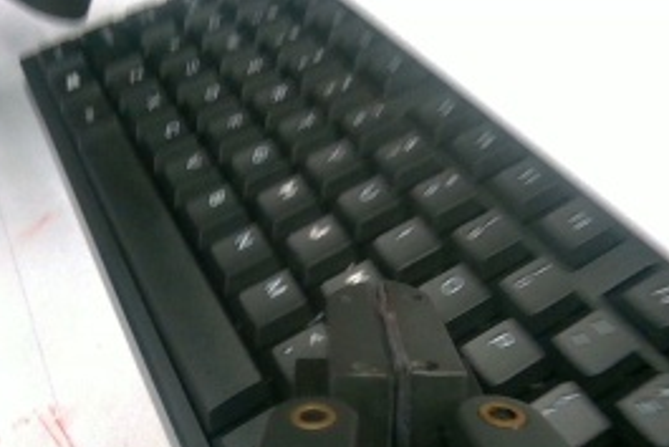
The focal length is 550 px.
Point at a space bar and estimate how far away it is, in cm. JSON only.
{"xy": [205, 347], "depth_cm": 13.5}
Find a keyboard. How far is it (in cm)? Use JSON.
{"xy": [291, 170], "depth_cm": 16.6}
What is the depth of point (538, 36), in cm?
22.7
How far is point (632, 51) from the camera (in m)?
0.22
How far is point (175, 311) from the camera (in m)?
0.14
